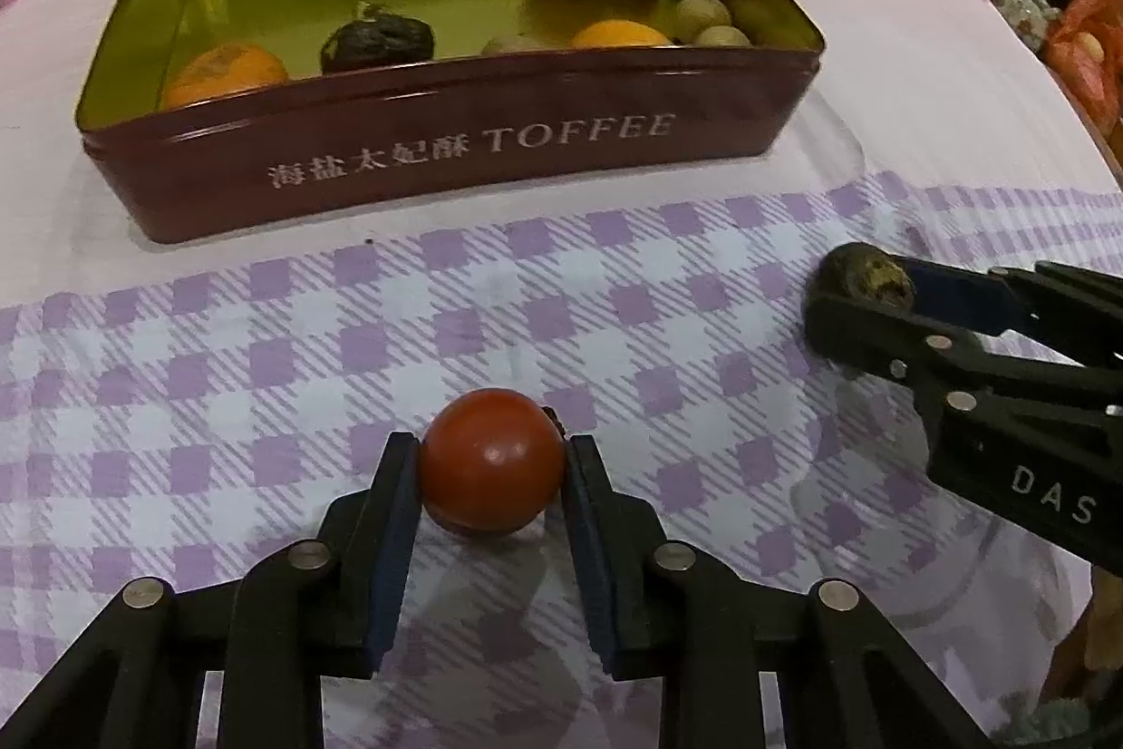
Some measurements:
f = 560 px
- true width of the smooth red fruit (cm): 3.0
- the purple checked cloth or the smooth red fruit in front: smooth red fruit
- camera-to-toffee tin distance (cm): 15.4
